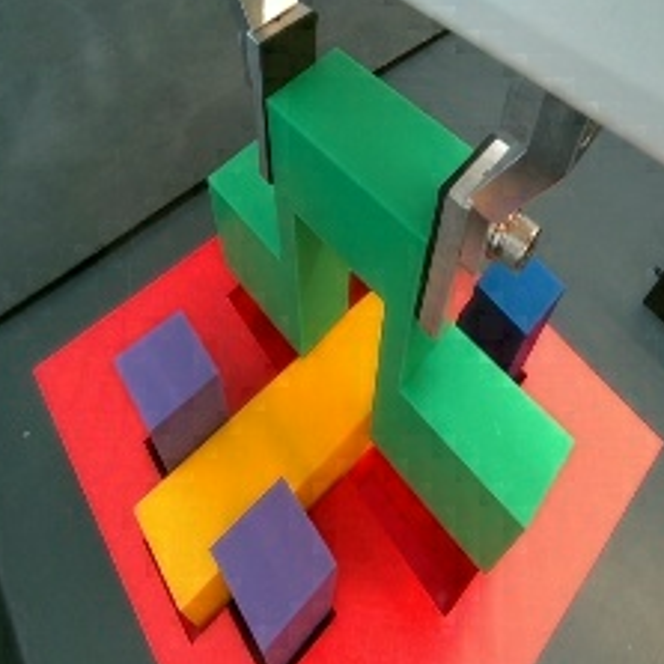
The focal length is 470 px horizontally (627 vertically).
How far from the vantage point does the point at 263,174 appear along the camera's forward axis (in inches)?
6.38

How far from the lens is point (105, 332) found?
9.82 inches

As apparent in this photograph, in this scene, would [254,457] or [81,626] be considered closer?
[254,457]

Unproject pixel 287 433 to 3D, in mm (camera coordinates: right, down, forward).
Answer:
(-19, 32, 198)

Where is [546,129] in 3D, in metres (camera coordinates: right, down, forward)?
(0.041, -0.029, 0.088)

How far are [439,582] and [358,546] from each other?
0.195ft

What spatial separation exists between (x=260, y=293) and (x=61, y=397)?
0.109 m

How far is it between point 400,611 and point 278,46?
0.170 metres

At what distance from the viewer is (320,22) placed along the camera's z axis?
40.6 centimetres

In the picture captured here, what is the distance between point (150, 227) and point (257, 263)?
0.596ft

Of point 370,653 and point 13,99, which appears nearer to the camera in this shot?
point 370,653

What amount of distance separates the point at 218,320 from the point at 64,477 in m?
0.117

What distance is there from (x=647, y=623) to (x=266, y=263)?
0.800 feet

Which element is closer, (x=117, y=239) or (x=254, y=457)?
(x=254, y=457)

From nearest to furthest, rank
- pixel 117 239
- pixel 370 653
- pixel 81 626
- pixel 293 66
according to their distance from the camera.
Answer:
pixel 293 66 → pixel 370 653 → pixel 81 626 → pixel 117 239

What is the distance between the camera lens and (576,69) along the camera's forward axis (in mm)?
61

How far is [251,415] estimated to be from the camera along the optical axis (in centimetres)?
20.0

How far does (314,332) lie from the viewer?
0.698 feet

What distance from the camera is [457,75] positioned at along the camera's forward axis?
0.455m

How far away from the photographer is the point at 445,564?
0.795ft

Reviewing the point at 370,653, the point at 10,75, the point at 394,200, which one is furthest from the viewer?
the point at 10,75

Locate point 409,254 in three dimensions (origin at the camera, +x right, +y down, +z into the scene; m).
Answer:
(0.020, -0.015, 0.124)

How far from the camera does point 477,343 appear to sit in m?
0.220
